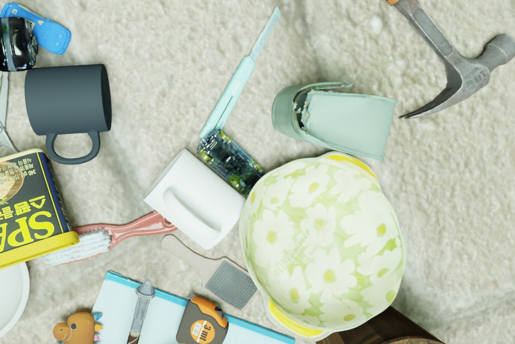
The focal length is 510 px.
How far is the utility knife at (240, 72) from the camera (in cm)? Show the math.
Edge pixels: (278, 8), (204, 137)
Real size across the line of sight ≈ 16.8 cm
Size in pixels = sqrt((278 - 204)^2 + (137 - 8)^2) = 149 px
Depth = focal length * real size / size in pixels = 510 * 16.8 / 149 = 57.5 cm
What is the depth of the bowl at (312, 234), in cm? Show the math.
Edge pixels: (287, 162), (358, 326)
Real size across the line of sight ≈ 19.9 cm
Size in pixels = sqrt((358 - 287)^2 + (326 - 162)^2) = 179 px
Depth = focal length * real size / size in pixels = 510 * 19.9 / 179 = 56.7 cm
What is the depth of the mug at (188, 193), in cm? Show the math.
Edge pixels: (162, 172), (231, 230)
Real size across the line of sight ≈ 9.7 cm
Size in pixels = sqrt((231 - 162)^2 + (230 - 172)^2) = 90 px
Depth = focal length * real size / size in pixels = 510 * 9.7 / 90 = 55.0 cm
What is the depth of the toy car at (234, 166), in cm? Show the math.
Edge pixels: (202, 138), (254, 184)
Real size across the line of sight ≈ 8.0 cm
Size in pixels = sqrt((254 - 202)^2 + (184 - 138)^2) = 69 px
Depth = focal length * real size / size in pixels = 510 * 8.0 / 69 = 59.1 cm
